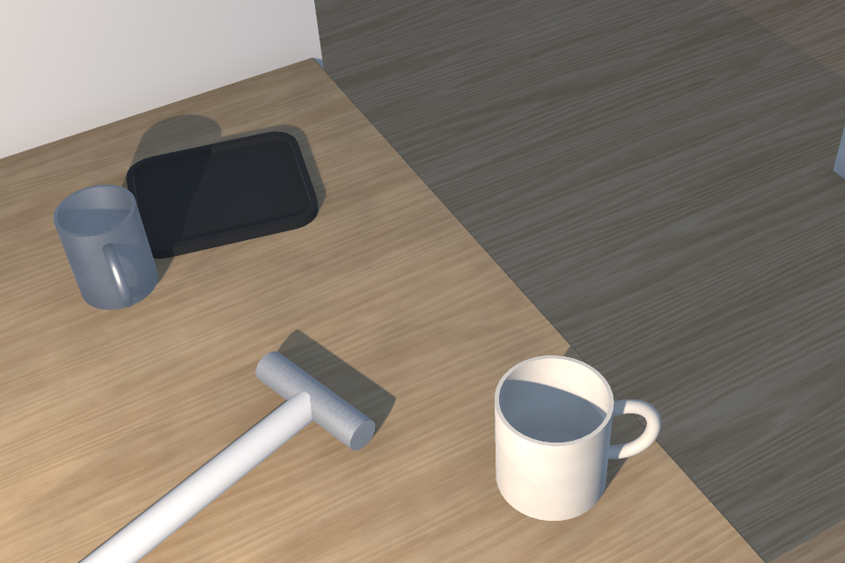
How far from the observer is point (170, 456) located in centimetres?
83.2

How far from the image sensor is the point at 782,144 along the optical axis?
2.428 metres

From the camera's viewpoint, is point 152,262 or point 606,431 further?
point 152,262

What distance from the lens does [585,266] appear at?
2.176 meters

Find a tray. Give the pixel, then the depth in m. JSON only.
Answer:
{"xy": [223, 193], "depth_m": 1.062}

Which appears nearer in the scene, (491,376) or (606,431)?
(606,431)

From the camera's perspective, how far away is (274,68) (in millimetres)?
1226

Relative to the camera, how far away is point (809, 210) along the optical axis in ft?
7.415

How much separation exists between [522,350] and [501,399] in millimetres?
137

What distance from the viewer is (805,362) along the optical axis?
195.7 cm

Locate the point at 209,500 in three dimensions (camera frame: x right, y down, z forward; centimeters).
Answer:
(-15.5, 15.9, 78.5)

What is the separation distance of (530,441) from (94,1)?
66.3 centimetres

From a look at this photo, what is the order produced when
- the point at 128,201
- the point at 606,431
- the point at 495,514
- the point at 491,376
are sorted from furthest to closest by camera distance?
1. the point at 128,201
2. the point at 491,376
3. the point at 495,514
4. the point at 606,431

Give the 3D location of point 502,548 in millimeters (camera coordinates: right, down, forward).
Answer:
(56, 187, 757)

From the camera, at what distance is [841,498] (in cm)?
174.4

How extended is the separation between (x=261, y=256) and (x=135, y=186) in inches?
6.96

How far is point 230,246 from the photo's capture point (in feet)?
3.309

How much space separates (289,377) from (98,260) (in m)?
0.205
